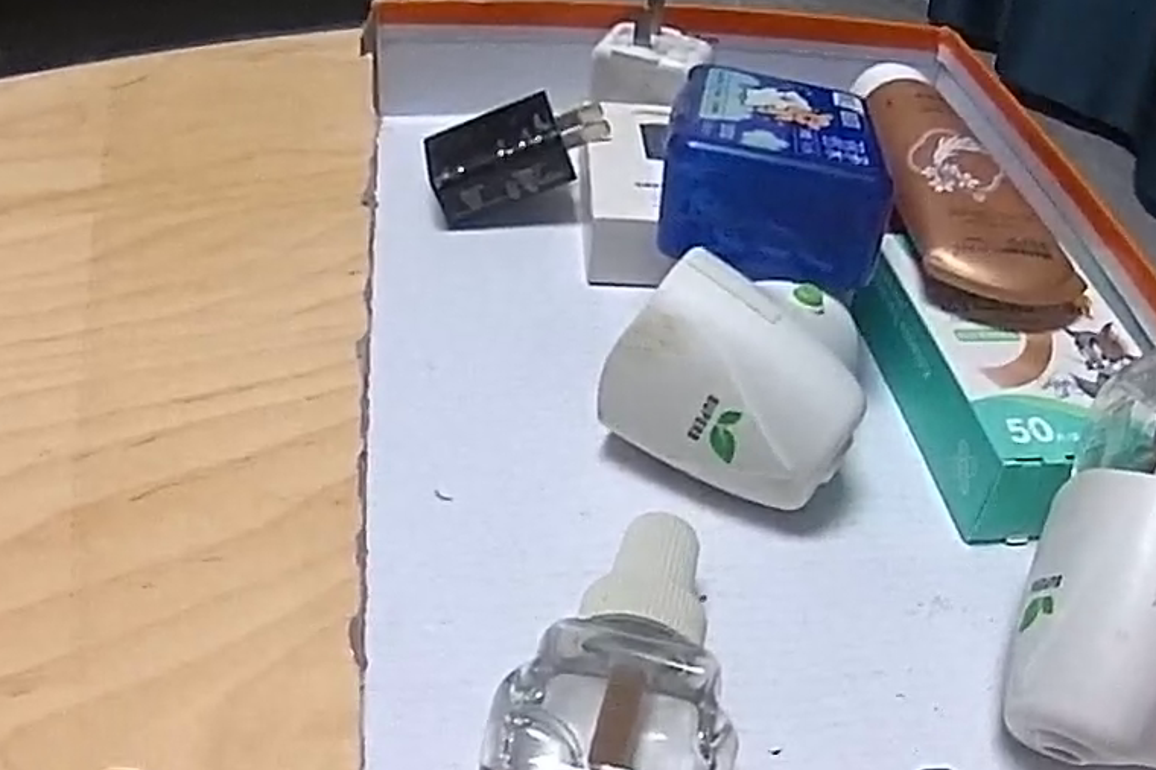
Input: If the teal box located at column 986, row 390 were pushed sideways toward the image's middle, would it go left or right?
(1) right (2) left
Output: 2
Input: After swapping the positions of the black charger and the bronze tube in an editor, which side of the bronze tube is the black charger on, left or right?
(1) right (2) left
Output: 1
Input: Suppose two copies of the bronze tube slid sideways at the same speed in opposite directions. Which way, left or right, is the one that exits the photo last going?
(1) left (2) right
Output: 1
